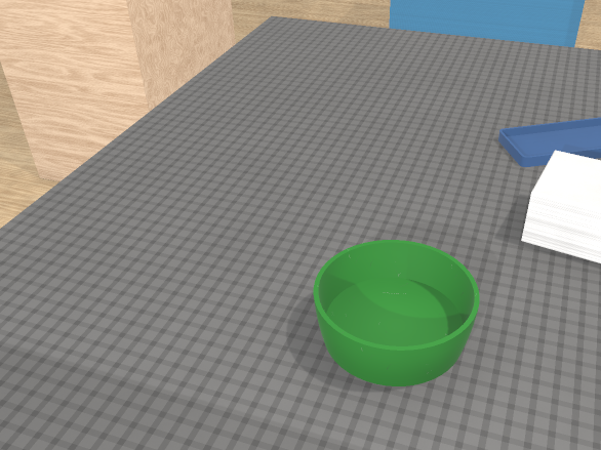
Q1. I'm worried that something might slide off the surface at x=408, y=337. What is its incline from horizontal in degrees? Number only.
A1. 0

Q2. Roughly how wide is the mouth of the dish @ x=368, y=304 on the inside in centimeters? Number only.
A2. 9.5

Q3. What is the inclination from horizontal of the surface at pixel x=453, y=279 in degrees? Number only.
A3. 83

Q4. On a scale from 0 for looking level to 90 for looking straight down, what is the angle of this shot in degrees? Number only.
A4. 36

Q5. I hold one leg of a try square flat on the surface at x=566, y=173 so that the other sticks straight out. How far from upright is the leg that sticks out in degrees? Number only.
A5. 0

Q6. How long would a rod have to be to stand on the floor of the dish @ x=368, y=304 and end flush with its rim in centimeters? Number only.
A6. 2.8

